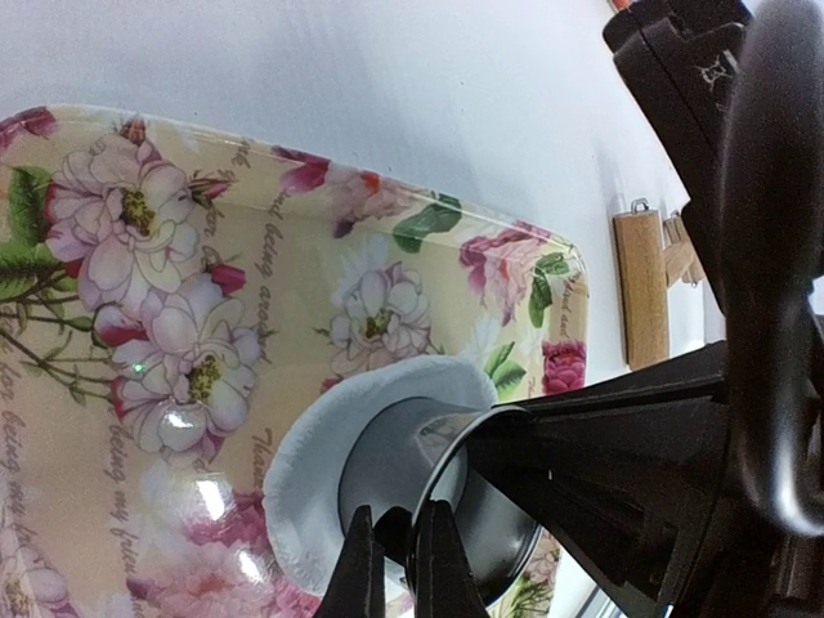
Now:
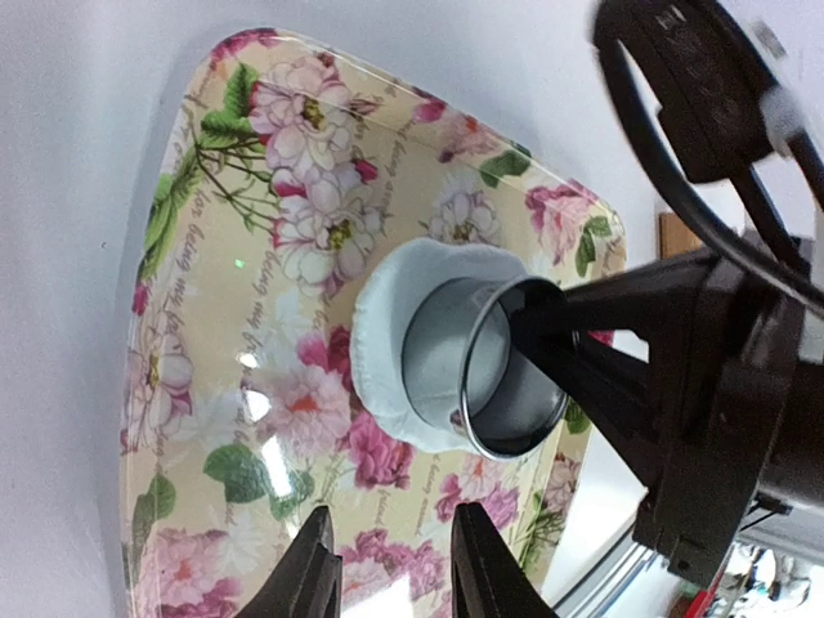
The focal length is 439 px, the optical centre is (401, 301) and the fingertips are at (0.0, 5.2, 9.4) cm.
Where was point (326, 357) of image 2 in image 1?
[222, 529]
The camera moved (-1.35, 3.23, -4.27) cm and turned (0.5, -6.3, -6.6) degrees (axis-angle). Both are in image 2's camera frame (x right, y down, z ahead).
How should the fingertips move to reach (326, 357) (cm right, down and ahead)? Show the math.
Same point in image 1: (222, 529)
Lens distortion: too large to triangulate
Estimated depth ≈ 13.2 cm
Right of the camera = (x − centre x) × depth ÷ focal length = (326 − 401) × 13.2 ÷ 439 = -2.3 cm
Down from the camera = (y − centre y) × depth ÷ focal length = (357 − 301) × 13.2 ÷ 439 = 1.7 cm
From the fingertips = (right, down, depth) − fingertips = (-2.3, 1.7, 13.2) − (0.0, 5.2, 9.4) = (-2.3, -3.5, 3.8) cm
Would closing now pinch that exact spot? no
